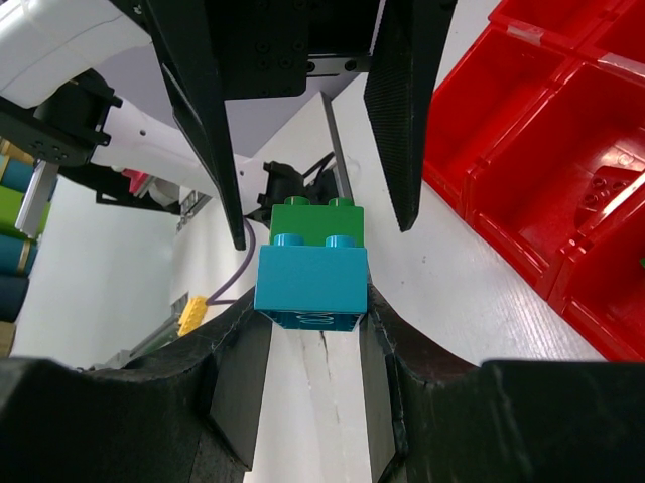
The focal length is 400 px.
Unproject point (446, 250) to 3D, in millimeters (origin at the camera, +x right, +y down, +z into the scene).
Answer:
(138, 13, 467)

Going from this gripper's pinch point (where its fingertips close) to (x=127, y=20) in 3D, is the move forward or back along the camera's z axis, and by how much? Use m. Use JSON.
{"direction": "forward", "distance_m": 0.102}

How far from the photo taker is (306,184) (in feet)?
2.25

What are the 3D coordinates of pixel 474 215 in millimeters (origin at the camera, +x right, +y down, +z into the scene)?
(147, -24, 402)

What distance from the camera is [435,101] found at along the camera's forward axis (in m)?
0.45

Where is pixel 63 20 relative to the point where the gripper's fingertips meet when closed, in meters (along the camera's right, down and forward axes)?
(-0.173, -0.165, 0.113)

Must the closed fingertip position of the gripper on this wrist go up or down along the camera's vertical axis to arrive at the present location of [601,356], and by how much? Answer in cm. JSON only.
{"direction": "down", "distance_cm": 8.0}

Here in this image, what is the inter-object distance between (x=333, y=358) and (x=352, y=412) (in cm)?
7.6

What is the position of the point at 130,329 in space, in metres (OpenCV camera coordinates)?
(-1.143, 0.516, 2.247)

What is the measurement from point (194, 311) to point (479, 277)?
0.62 m

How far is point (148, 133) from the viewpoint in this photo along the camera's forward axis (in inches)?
17.16

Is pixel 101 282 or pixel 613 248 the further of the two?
pixel 101 282

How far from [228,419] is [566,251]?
11.64 inches

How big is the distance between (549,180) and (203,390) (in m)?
0.42

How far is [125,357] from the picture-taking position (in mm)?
999

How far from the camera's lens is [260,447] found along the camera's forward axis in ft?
1.99

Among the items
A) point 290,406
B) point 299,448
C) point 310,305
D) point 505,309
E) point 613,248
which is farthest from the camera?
point 290,406

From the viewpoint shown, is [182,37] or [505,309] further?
[505,309]

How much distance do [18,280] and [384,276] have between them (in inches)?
93.51

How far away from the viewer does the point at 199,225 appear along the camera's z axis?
99.8 centimetres

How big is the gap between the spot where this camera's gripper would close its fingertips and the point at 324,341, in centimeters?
43.8

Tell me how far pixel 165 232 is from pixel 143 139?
7.578 ft

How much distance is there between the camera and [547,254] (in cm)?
37.9

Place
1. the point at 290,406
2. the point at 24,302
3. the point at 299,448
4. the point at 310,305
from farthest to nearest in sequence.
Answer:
the point at 24,302 > the point at 290,406 > the point at 299,448 > the point at 310,305

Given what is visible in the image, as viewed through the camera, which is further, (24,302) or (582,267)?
(24,302)

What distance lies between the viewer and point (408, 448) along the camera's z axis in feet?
0.20

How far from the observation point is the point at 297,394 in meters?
0.58
